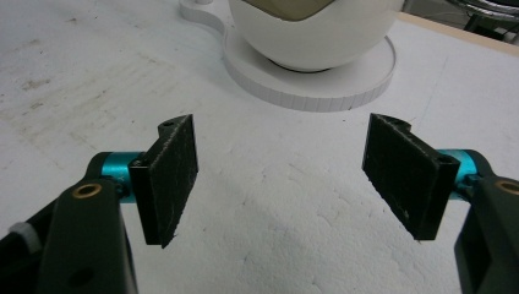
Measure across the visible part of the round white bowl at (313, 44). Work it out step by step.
Real size ≈ 10.5 cm
Opposite edges: (242, 36), (383, 36)
Size in pixels = 383 − 242 = 141 px
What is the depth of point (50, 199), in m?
0.16
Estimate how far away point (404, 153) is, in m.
0.09
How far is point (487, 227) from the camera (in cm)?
6.2
